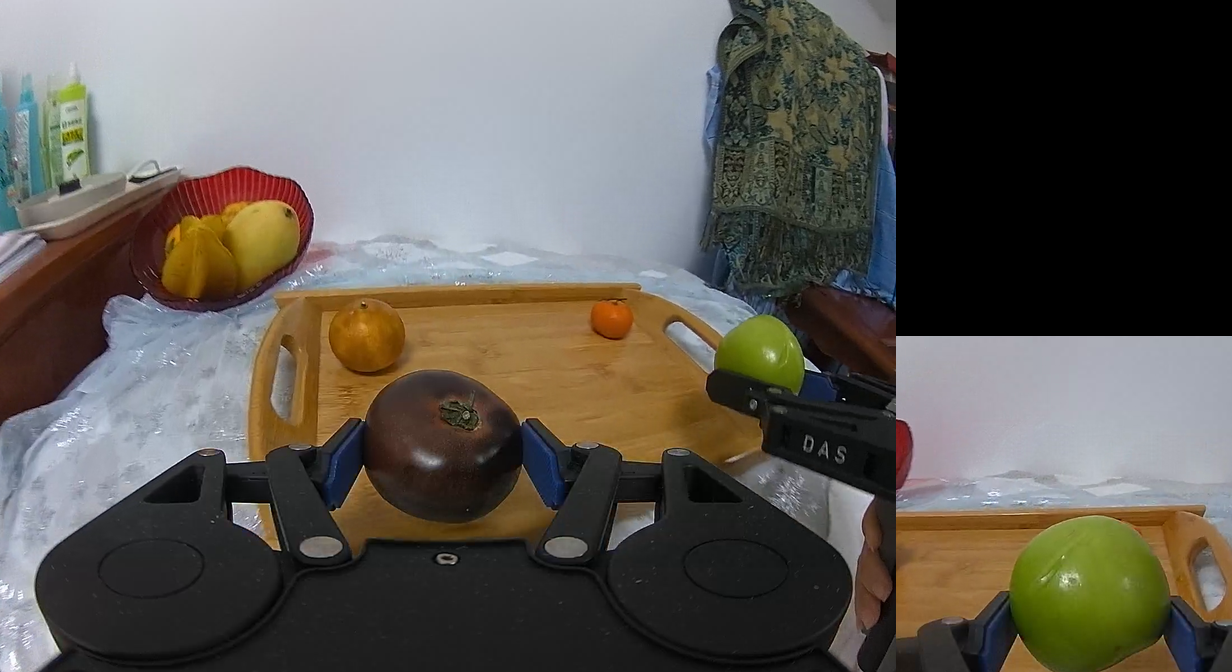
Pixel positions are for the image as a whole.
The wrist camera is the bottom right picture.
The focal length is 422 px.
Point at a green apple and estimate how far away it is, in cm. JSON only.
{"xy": [1091, 594], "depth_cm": 11.2}
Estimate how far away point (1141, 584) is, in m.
0.117
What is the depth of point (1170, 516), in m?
0.388
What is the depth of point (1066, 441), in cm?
67.2
